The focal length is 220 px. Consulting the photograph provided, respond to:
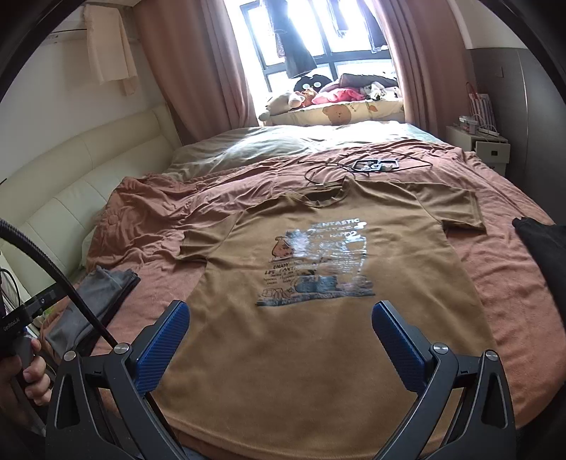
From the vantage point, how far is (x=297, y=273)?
30.6cm

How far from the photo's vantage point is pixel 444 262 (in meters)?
0.23

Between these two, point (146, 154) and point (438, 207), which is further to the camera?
point (146, 154)

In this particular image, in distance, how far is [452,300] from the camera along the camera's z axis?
0.605ft

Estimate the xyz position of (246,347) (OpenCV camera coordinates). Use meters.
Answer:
(-0.039, 0.118, 0.217)

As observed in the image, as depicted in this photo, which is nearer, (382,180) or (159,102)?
(382,180)

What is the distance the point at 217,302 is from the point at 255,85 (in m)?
1.61

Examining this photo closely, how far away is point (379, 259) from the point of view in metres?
0.28

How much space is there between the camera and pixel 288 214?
48.5cm

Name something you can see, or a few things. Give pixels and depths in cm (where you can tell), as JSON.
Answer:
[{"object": "folded grey garment", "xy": [92, 301]}, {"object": "brown T-shirt", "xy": [318, 347], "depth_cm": 19.8}, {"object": "black garment", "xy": [545, 244]}, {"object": "nightstand", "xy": [481, 145]}]

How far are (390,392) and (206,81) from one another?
162.9 centimetres

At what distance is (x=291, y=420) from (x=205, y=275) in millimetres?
268

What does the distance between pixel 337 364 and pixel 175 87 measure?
1.71 metres

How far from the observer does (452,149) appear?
59.0 cm

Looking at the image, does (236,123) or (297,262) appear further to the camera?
(236,123)

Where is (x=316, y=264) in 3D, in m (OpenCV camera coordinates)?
(0.048, 0.037, 0.312)

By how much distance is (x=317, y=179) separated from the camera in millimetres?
615

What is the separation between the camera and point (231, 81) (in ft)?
3.62
